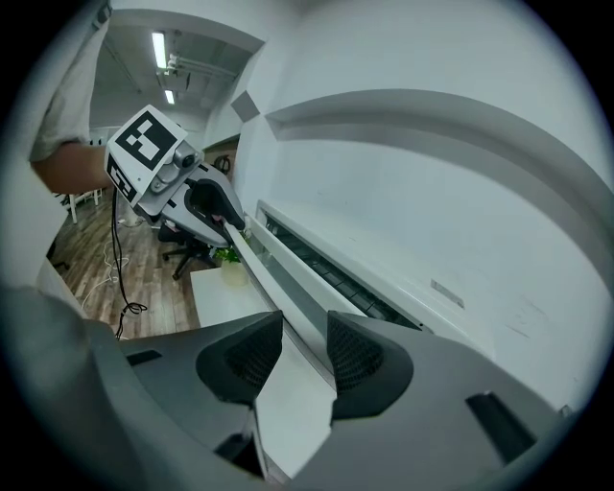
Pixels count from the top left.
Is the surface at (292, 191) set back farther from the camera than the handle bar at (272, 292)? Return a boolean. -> true
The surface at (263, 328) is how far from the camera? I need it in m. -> 0.073 m
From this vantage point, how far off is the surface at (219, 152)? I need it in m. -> 2.498 m
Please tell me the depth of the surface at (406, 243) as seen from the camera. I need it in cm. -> 48.4 cm
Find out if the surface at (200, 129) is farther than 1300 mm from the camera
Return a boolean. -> true
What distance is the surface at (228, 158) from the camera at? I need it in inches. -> 46.8 in
